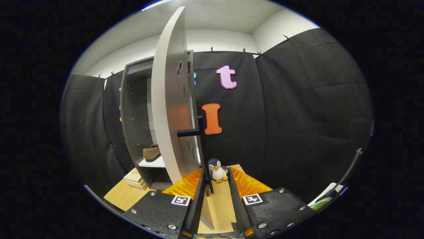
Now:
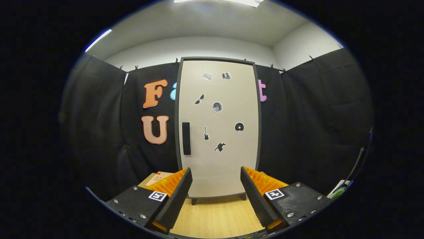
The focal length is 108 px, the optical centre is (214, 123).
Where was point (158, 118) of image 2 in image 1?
hidden
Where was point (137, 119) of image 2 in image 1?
[117, 120]
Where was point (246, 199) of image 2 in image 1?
[212, 195]
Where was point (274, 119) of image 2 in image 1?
[249, 106]
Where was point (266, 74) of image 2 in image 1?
[235, 59]
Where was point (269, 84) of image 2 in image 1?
[240, 69]
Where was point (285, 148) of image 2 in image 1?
[266, 138]
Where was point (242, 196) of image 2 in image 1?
[208, 192]
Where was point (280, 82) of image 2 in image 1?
[254, 66]
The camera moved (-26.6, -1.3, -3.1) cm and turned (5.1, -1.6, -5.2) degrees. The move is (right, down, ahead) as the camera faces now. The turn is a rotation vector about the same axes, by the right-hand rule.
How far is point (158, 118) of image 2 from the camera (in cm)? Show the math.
Match in image 1: hidden, so can't triangulate
Depth ≈ 89.4 cm
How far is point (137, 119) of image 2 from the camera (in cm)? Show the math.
Match in image 1: (117, 120)
Lens distortion: too large to triangulate
Depth ≈ 87.4 cm
